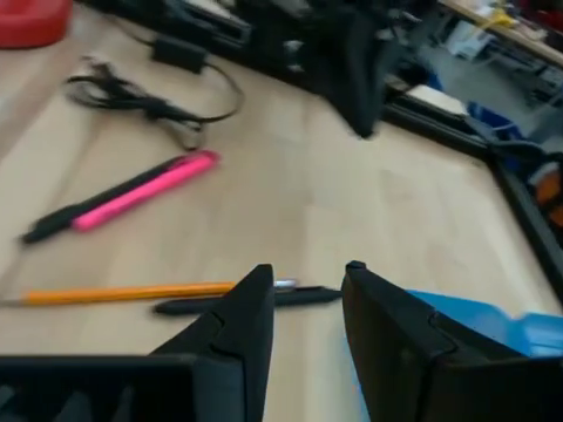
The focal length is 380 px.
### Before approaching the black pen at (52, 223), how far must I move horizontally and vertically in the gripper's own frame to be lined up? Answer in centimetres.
14.7 cm left, then 3.4 cm down

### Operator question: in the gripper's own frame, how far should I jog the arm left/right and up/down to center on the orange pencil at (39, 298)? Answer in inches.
5.5 in left, then 2.5 in down

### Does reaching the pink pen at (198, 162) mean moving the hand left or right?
left

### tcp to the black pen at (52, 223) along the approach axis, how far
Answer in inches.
approximately 4.9 in

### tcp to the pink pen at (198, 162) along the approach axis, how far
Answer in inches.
approximately 8.6 in

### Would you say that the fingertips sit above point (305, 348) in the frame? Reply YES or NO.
YES

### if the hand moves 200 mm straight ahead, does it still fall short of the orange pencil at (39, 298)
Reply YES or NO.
NO

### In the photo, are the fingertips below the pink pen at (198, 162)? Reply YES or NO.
YES

